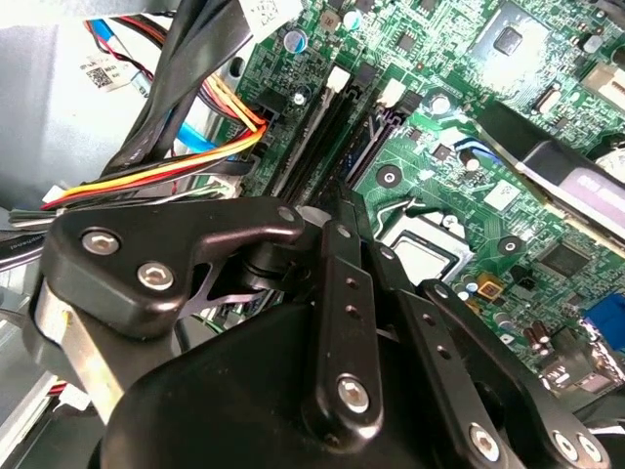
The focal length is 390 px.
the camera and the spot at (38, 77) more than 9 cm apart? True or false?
True.
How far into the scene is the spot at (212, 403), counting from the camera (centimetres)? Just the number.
6.0
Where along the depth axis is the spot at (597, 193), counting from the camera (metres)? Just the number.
0.107
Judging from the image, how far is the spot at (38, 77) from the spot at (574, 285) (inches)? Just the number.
11.8
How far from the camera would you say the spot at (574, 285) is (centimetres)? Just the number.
20.9
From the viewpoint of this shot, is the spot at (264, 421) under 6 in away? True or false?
True.
